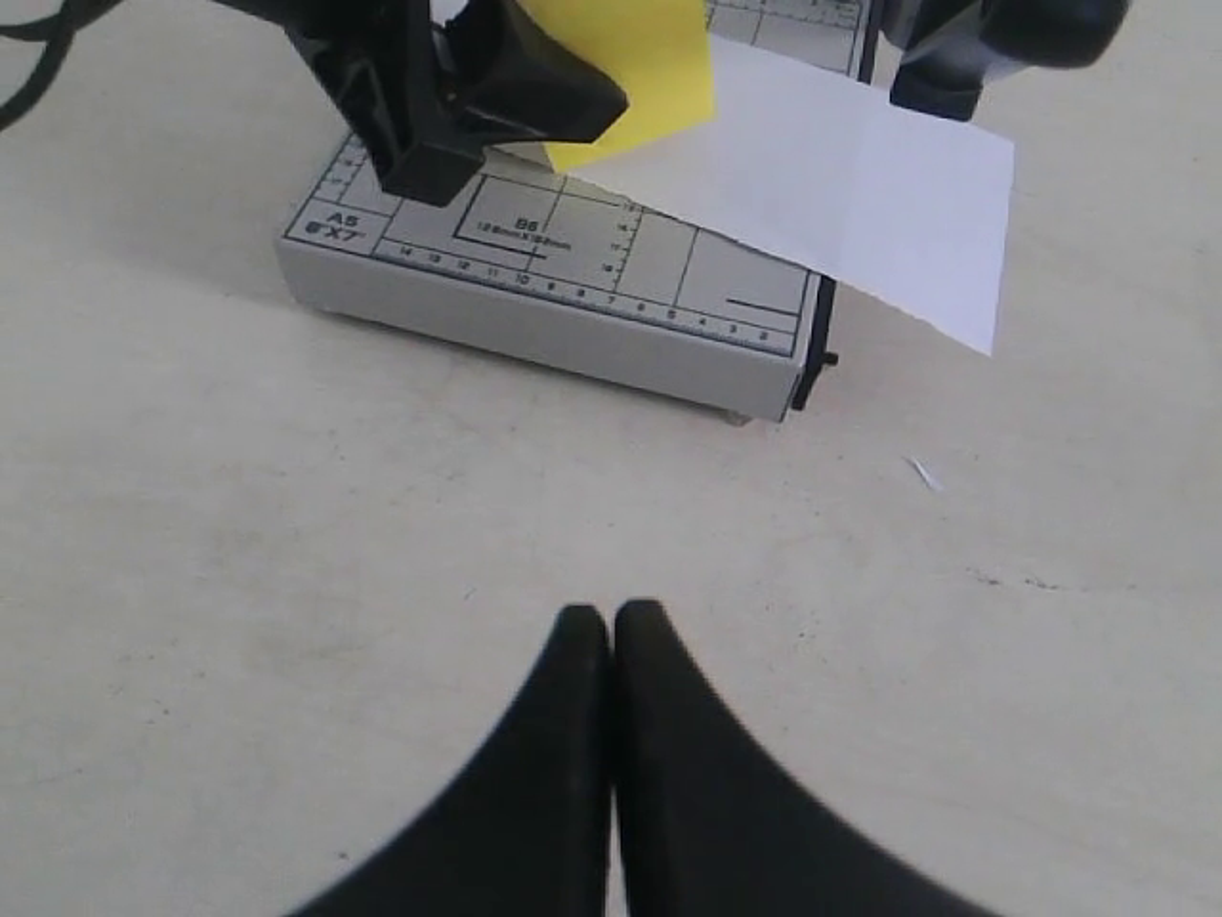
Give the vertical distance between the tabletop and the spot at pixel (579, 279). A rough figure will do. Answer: 4 cm
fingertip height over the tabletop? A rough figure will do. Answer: 15 cm
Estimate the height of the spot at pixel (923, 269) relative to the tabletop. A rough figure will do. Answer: 4 cm
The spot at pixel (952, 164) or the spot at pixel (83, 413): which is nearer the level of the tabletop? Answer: The spot at pixel (83, 413)
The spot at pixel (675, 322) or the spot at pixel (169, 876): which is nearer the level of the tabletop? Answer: The spot at pixel (169, 876)
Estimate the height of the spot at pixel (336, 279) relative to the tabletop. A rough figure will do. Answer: 3 cm
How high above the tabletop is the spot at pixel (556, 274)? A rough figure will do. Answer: 4 cm
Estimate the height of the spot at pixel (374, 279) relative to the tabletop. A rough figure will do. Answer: 3 cm
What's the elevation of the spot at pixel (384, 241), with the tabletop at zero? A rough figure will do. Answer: 4 cm
